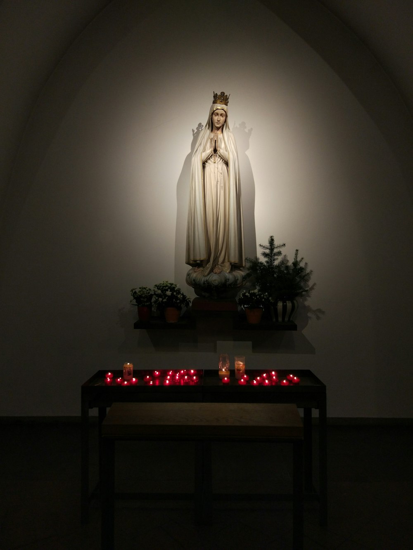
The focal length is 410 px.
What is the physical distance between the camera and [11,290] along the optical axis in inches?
157

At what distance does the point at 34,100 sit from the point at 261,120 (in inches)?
87.2

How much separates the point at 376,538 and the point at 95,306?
2874mm

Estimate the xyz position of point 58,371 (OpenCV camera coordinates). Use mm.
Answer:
(-1417, 921, 3967)

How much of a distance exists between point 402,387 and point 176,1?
4.33 meters

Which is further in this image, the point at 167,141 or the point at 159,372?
the point at 167,141

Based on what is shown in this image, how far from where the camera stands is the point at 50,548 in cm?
213

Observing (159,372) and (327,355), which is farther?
(327,355)

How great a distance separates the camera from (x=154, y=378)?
2.85 meters

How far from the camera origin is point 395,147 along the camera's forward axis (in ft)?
13.0

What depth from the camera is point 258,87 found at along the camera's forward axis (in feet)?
13.3

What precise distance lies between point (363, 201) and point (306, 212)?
55 centimetres

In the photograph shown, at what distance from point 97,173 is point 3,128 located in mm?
896

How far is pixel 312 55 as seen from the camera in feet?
13.2

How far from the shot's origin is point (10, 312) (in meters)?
3.97

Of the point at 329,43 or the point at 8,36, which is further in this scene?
the point at 329,43

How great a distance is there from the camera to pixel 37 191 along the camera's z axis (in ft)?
13.1

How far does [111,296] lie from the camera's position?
157 inches

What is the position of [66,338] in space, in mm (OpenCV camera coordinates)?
(-1345, 606, 3979)

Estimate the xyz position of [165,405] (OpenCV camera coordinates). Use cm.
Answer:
(-19, 61, 195)

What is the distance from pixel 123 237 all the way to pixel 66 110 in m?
1.37
